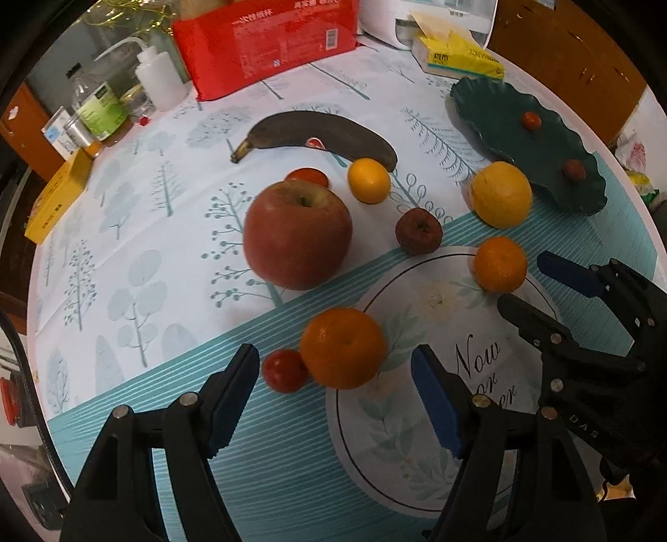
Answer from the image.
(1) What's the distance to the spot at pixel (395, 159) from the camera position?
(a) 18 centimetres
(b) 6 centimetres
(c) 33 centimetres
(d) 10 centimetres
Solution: a
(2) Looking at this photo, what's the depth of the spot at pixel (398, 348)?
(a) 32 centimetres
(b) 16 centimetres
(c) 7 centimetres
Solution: b
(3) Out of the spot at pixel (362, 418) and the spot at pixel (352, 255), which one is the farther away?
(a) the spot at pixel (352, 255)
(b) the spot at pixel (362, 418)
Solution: a
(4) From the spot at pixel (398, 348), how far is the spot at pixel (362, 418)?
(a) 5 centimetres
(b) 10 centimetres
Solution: a
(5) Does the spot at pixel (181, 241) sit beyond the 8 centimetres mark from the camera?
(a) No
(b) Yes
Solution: b
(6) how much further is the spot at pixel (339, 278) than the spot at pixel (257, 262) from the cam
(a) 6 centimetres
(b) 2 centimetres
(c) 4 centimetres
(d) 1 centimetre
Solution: c
